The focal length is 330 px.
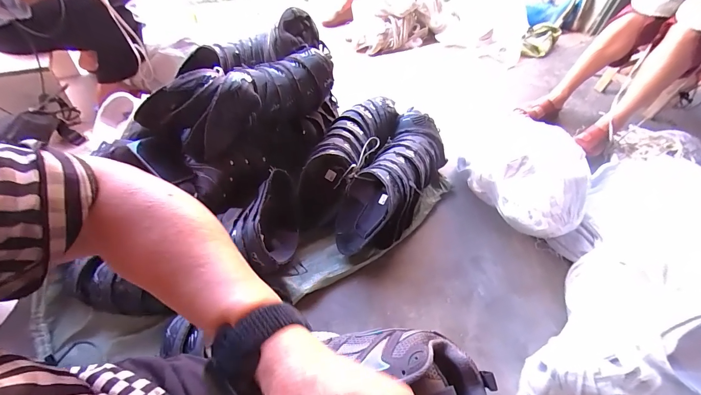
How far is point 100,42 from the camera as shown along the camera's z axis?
112.1 centimetres

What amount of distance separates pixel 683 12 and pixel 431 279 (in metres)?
1.137

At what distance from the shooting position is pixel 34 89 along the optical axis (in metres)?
1.048

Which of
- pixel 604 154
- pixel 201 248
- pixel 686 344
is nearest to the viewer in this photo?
pixel 201 248

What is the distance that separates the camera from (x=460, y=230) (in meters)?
0.974

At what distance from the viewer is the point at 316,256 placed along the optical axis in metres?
0.897

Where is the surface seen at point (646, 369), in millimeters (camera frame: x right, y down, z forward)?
(535, 310, 597)

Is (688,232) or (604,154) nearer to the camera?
(688,232)

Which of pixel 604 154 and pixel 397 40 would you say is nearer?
pixel 604 154

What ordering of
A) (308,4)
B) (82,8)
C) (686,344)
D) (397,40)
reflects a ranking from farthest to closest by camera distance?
(308,4)
(397,40)
(82,8)
(686,344)

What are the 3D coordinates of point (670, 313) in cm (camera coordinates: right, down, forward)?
(63.0, 22.8, 65.0)

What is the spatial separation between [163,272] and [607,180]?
55.74 inches

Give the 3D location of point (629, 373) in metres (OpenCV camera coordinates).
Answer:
(0.507, 0.319, 0.600)

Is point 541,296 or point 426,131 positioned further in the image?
point 426,131

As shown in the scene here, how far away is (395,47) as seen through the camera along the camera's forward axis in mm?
1860

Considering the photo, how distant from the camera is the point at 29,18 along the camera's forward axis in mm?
923

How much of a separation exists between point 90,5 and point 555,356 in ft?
5.292

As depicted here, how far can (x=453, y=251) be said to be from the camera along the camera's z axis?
0.923m

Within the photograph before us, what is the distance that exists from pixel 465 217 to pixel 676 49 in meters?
0.854

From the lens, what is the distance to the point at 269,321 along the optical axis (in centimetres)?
21.1

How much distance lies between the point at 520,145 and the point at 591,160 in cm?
47.4

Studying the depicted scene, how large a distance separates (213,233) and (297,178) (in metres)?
0.650

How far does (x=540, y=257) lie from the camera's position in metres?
0.952
